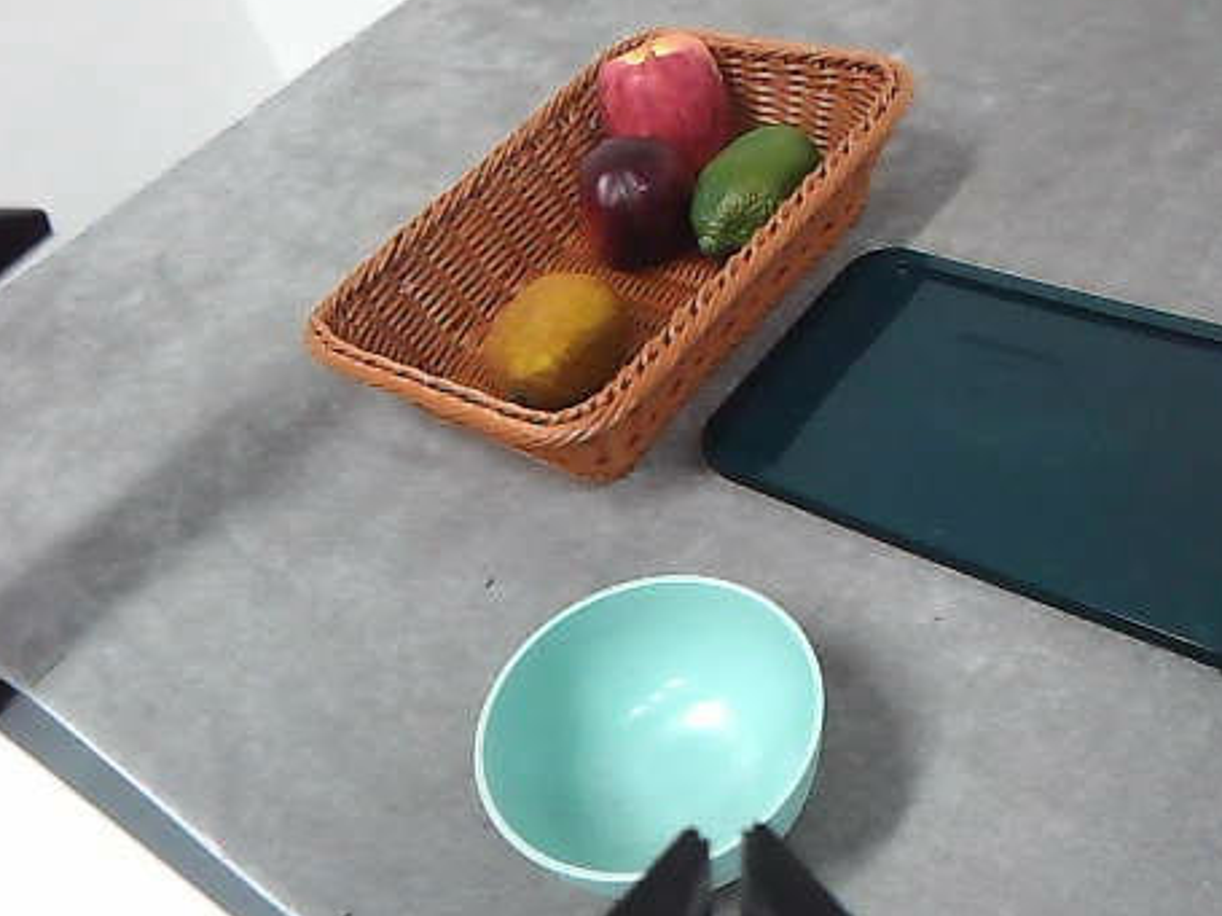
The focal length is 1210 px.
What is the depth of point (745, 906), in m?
0.105
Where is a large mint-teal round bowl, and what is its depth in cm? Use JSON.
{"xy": [659, 713], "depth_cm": 45.4}
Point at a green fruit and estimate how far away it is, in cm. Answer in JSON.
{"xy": [761, 165], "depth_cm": 58.7}
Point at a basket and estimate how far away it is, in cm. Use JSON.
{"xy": [404, 326], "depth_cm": 61.1}
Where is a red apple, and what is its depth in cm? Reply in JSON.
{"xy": [659, 89], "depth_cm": 62.4}
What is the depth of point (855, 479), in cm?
51.8
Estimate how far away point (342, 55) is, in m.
0.895
